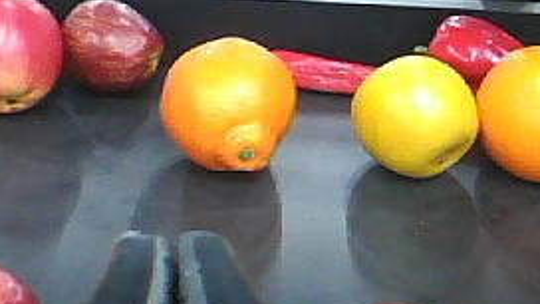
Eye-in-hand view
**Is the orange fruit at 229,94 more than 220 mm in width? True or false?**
False.

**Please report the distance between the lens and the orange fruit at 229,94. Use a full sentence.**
From the viewpoint of this photo, the orange fruit at 229,94 is 651 mm away.

